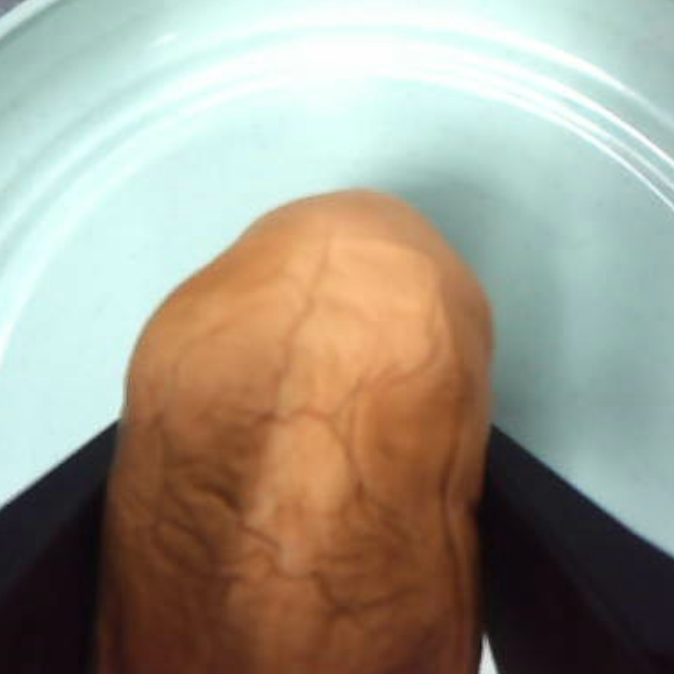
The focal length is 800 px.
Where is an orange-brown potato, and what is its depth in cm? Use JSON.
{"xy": [300, 468], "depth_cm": 7.9}
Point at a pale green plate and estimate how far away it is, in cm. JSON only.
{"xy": [624, 150], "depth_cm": 14.1}
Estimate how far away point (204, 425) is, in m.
0.082
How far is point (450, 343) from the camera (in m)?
0.085
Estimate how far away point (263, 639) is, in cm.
7.5
